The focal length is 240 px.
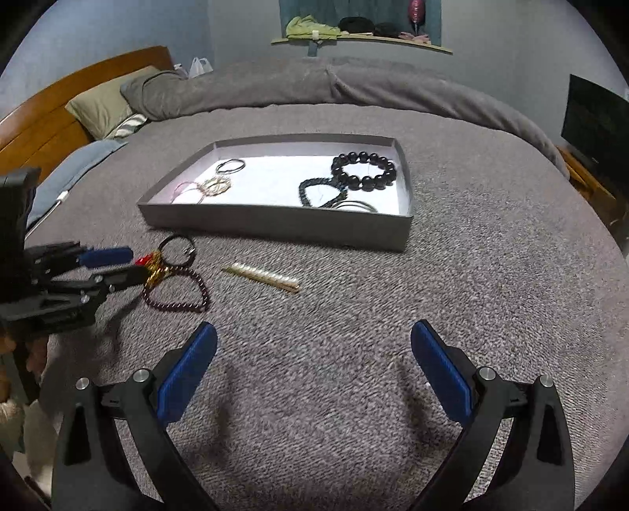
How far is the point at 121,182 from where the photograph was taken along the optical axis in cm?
39.8

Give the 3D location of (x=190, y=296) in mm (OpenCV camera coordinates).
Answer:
(-95, 30, 172)

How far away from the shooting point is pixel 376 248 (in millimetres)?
193

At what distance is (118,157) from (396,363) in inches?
36.86

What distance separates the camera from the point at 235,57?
1688mm

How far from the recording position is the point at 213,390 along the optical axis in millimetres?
125

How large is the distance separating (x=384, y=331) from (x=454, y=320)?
0.165 ft

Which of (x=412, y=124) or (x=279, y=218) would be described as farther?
(x=412, y=124)

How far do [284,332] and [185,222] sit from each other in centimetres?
15.9

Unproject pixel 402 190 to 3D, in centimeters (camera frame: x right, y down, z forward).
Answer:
(9.4, -6.9, 23.1)

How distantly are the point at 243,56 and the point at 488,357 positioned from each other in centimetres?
267.8

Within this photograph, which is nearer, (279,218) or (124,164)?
(279,218)

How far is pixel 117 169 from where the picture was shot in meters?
0.477

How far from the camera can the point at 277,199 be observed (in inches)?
10.25

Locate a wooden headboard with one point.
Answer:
(59, 106)

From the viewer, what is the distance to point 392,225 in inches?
6.89

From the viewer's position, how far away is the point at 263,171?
316 millimetres

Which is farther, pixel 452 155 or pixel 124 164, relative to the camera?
pixel 124 164
